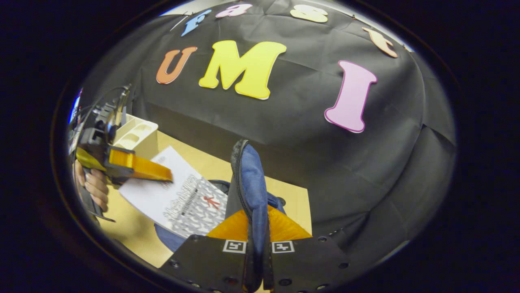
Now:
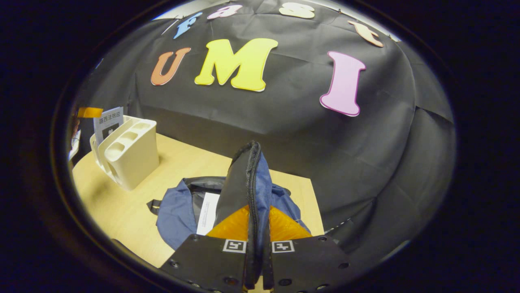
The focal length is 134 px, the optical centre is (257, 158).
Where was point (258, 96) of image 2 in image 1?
[262, 104]
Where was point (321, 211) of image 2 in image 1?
[313, 220]
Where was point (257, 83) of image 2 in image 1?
[261, 90]
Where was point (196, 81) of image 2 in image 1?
[200, 83]
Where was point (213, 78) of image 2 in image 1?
[217, 82]
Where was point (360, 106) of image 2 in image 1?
[365, 122]
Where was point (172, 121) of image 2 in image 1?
[175, 122]
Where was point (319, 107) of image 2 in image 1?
[323, 121]
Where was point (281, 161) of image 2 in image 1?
[280, 171]
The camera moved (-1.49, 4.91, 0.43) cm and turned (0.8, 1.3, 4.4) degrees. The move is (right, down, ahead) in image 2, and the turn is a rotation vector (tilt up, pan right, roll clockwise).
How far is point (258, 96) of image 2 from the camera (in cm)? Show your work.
In image 1: (262, 104)
Lens distortion: too large to triangulate
Depth ≈ 47.9 cm
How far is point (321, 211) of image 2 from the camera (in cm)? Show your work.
In image 1: (313, 220)
Lens distortion: too large to triangulate
Depth ≈ 63.7 cm
